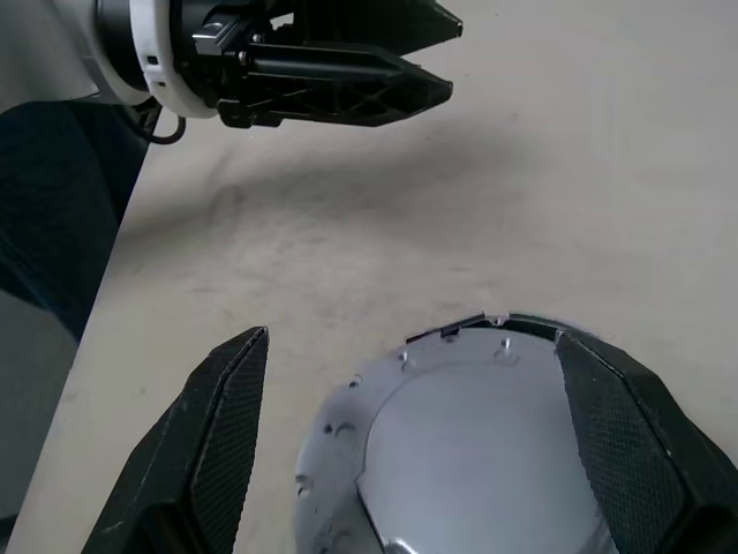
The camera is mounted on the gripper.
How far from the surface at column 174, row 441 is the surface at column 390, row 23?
17.5 centimeters

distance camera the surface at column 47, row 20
17.5 centimeters

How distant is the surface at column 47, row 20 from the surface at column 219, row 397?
18.5 centimeters

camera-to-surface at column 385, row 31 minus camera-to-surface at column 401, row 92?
3.6 centimeters

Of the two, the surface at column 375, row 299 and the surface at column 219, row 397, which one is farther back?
the surface at column 375, row 299

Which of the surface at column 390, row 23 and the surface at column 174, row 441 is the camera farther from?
the surface at column 390, row 23

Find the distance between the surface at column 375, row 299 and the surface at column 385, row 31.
11.1 centimeters

